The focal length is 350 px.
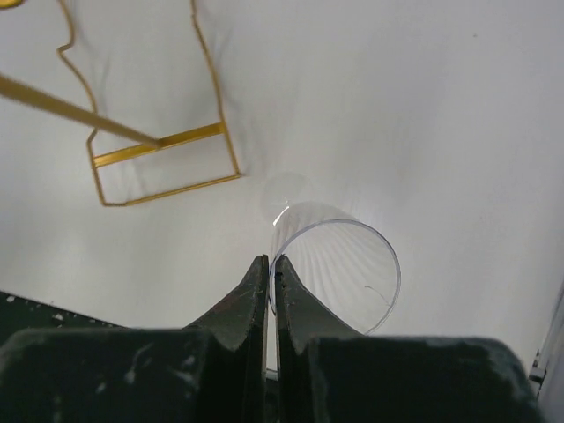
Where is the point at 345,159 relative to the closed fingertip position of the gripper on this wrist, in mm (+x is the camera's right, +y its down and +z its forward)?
(79, -85, 263)

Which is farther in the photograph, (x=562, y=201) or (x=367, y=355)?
(x=562, y=201)

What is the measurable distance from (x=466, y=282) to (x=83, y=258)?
0.47m

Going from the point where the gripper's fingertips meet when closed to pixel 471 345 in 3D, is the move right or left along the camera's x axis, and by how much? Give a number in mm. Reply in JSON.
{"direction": "right", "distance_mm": 22}

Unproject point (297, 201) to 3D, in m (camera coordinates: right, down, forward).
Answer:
(0.019, -0.016, 0.417)

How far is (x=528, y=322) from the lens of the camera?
42.6 centimetres

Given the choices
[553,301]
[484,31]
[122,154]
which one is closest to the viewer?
[122,154]

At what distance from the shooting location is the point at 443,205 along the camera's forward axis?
41.4 cm

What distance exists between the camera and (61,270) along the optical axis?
427 mm

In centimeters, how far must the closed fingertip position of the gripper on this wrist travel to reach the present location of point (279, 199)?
27.1

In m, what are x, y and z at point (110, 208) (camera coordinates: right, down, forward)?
(-0.210, -0.007, 0.420)

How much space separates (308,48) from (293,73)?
0.111 feet

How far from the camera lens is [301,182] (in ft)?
1.36

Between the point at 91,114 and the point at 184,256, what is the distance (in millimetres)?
232

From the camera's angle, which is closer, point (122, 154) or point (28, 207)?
point (122, 154)

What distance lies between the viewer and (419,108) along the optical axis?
0.41 meters

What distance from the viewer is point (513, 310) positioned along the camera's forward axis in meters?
0.42

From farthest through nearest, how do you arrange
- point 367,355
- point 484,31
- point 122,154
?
point 484,31, point 122,154, point 367,355

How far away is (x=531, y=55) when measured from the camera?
0.40m

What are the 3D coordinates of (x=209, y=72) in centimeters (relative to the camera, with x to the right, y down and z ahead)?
(-8.6, -16.7, 40.5)

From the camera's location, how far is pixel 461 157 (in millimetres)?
409

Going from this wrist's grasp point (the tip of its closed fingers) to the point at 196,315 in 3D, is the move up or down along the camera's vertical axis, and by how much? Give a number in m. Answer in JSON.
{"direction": "down", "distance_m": 0.106}

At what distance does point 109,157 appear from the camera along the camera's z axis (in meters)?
0.36

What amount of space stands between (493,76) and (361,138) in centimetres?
17.0

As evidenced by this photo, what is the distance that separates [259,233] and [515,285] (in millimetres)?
323

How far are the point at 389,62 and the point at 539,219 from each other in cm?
26.2

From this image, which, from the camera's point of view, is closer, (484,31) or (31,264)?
(484,31)
